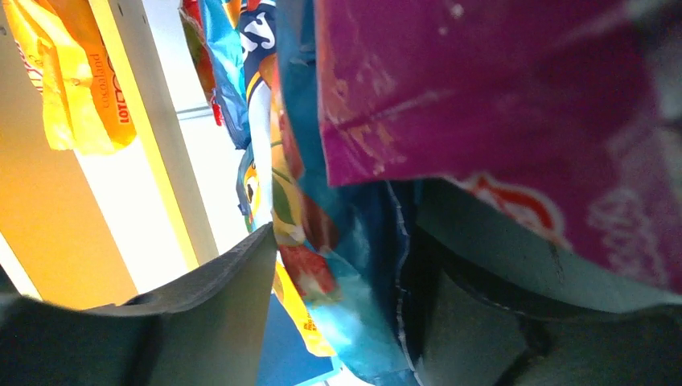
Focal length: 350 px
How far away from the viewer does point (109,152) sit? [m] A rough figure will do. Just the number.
0.30
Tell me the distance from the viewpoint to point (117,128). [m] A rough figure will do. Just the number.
0.29
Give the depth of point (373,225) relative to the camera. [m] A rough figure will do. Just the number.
0.11
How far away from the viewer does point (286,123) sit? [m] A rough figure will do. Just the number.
0.10
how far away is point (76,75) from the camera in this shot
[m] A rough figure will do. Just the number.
0.26
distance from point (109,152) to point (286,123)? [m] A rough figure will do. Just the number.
0.27
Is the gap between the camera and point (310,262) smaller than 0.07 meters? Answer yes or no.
No.
